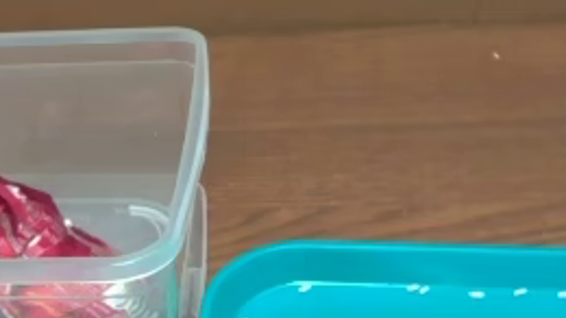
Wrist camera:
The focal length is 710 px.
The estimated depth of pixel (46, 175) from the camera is 40 centimetres.
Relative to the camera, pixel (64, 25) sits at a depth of 61 centimetres.
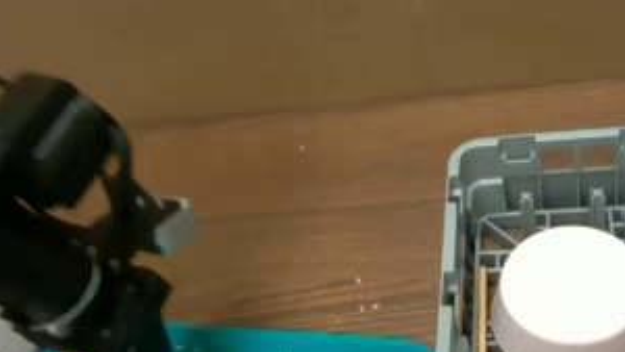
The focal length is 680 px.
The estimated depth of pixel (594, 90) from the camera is 71 centimetres.
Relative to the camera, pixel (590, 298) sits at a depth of 43 centimetres.
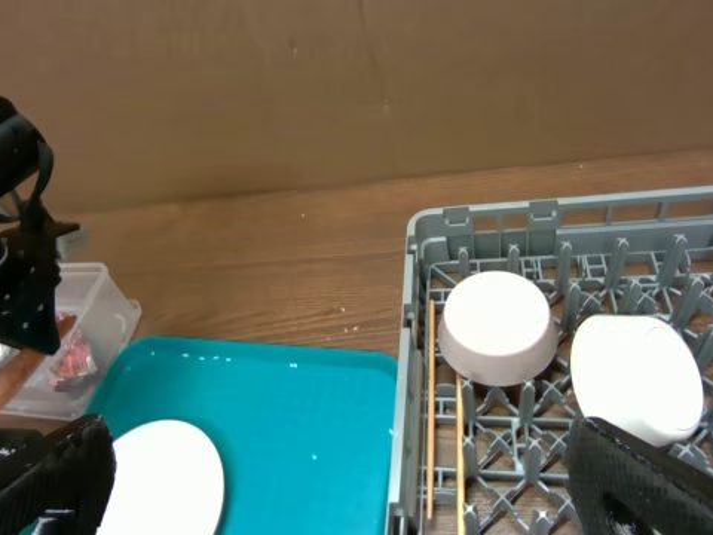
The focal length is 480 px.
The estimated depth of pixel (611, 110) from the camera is 65 centimetres.
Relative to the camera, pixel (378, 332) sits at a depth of 60 centimetres.
